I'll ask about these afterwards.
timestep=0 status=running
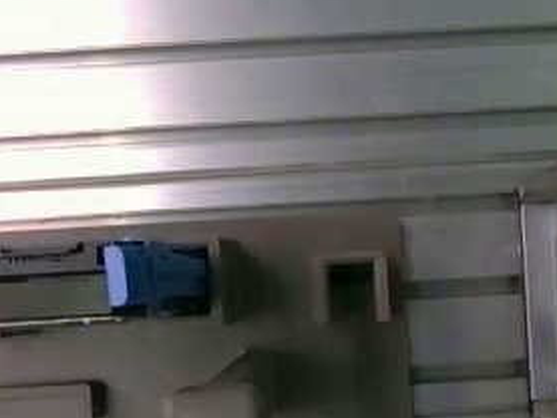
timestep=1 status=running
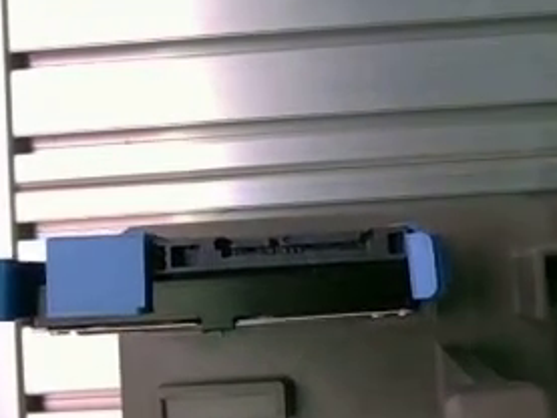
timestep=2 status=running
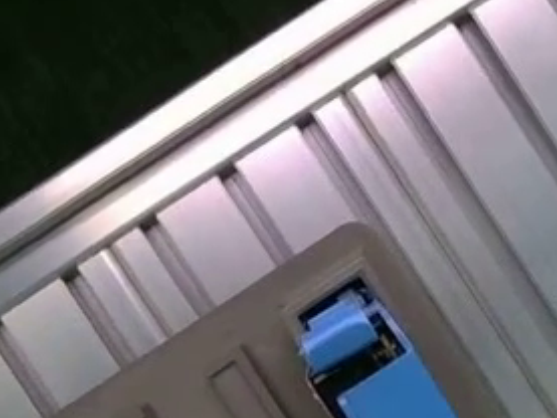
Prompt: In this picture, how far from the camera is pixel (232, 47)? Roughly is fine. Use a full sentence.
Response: Pixel (232, 47) sits 113 cm from the camera.

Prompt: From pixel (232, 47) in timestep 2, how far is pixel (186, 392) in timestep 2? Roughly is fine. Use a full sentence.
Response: The distance separating pixel (232, 47) in timestep 2 and pixel (186, 392) in timestep 2 is roughly 86 cm.

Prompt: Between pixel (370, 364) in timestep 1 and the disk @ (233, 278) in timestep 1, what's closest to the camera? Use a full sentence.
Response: Depth-wise, of pixel (370, 364) in timestep 1 and the disk @ (233, 278) in timestep 1, the nearer is the disk @ (233, 278) in timestep 1.

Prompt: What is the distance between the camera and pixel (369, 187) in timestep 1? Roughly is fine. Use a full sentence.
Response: In camera coordinates, pixel (369, 187) in timestep 1 has a depth of 36 cm.

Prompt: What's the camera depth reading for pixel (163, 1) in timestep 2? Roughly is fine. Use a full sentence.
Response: Judging by eye, pixel (163, 1) in timestep 2 is 115 cm from the camera.

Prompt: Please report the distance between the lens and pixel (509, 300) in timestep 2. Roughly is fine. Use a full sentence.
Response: The z-distance from the camera to pixel (509, 300) in timestep 2 is 33 cm.

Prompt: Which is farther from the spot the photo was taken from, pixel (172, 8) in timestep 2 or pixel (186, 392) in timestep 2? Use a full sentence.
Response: Between pixel (186, 392) in timestep 2 and pixel (172, 8) in timestep 2, the one that lies farther from the camera is pixel (172, 8) in timestep 2.

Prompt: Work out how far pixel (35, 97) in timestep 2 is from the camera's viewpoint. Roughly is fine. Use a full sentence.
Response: Seen from the camera, pixel (35, 97) in timestep 2 lies at a depth of 116 cm.

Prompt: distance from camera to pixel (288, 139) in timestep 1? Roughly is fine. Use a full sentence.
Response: Judging by eye, pixel (288, 139) in timestep 1 is 36 cm from the camera.

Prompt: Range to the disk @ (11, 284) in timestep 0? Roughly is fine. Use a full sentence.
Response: The depth of the disk @ (11, 284) in timestep 0 is 23 cm.

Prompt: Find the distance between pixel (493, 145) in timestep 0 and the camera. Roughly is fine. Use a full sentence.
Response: Pixel (493, 145) in timestep 0 appears at a camera distance of 37 cm.

